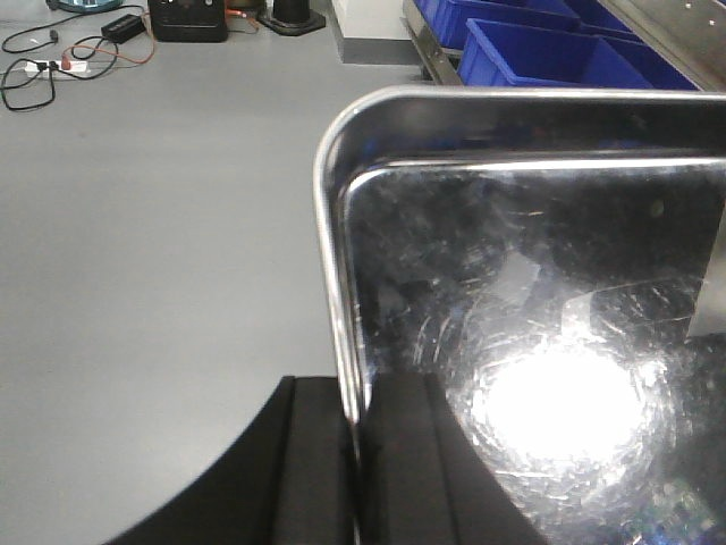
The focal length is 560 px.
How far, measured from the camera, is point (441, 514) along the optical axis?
7.6cm

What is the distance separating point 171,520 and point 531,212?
163 millimetres

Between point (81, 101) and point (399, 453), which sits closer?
point (399, 453)

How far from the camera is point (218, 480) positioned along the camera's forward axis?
0.082 metres

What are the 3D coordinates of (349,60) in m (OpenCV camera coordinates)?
(0.005, -0.851, 2.566)

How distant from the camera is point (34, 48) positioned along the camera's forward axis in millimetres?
2368

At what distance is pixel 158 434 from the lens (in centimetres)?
116.6

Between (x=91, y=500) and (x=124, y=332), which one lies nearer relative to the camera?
(x=91, y=500)

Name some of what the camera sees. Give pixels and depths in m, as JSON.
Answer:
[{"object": "silver tray", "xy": [522, 285], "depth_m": 0.194}, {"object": "grey floor", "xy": [160, 227], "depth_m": 1.664}]

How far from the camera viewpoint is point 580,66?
188.8 cm

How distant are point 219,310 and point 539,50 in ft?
4.375

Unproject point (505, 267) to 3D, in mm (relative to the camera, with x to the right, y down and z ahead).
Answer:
(54, 7, 193)

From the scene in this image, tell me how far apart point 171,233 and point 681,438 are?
1.587 metres

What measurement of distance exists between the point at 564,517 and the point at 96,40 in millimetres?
2749

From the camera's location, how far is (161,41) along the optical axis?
99.66 inches

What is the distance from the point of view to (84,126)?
6.609 feet

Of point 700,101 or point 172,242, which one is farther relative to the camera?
point 172,242

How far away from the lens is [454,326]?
0.180 meters
